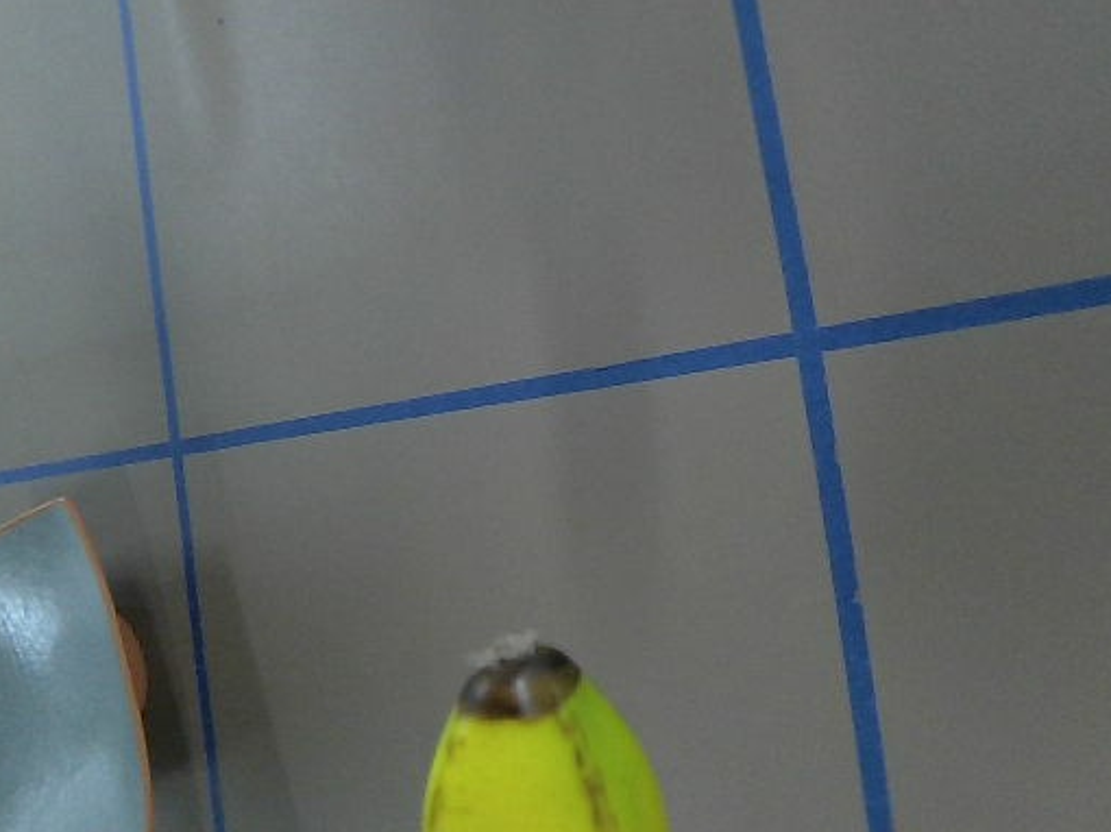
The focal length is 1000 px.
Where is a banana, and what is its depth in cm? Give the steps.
Pixel: (543, 822)
Edges: (430, 778), (654, 778)
Apparent size = 654 − 430 = 224 px
Real size ≈ 3.2 cm
Distance from the camera = focal length × real size ÷ apparent size = 1000 × 3.2 ÷ 224 = 14.3 cm
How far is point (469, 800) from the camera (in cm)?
13.8
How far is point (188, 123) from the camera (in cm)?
61.3
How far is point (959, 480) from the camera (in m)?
0.373
